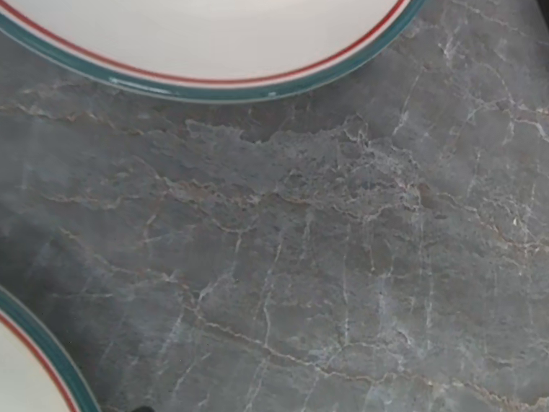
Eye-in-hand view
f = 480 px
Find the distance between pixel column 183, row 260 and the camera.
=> 18.6 centimeters.
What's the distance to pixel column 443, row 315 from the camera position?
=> 19.6 centimeters.
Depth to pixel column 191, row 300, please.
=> 18.5 centimeters.
